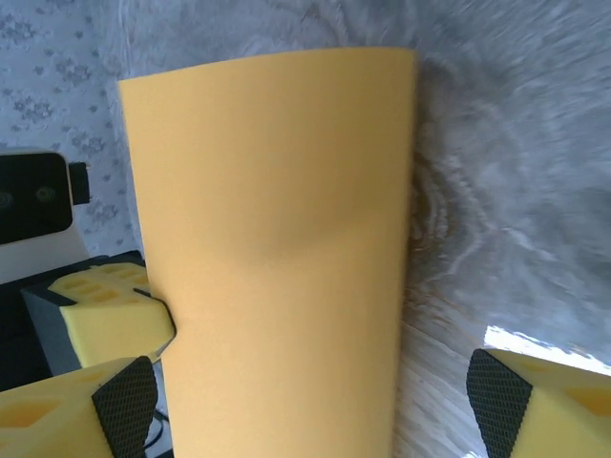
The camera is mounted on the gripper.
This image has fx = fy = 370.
Depth comparison of the spot at (243, 117) and the spot at (11, 286): the farther is the spot at (11, 286).
The spot at (407, 293) appears at a camera distance of 157 mm.
The distance separating the spot at (114, 115) and the spot at (190, 225) is roughly 544 mm.
